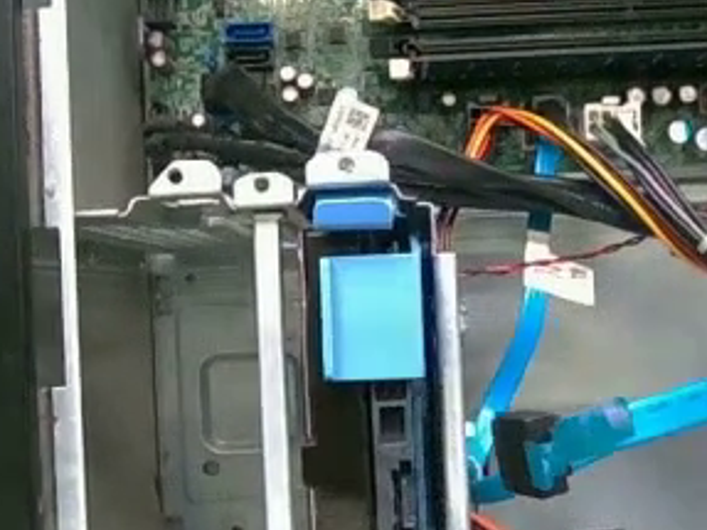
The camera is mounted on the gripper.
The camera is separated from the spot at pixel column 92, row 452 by 11 inches.
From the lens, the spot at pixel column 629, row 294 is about 14 inches away.
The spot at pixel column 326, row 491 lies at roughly 8 inches from the camera.
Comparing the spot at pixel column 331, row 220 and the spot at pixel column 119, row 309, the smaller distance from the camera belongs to the spot at pixel column 331, row 220.
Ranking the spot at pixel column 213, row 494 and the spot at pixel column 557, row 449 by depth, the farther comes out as the spot at pixel column 213, row 494.
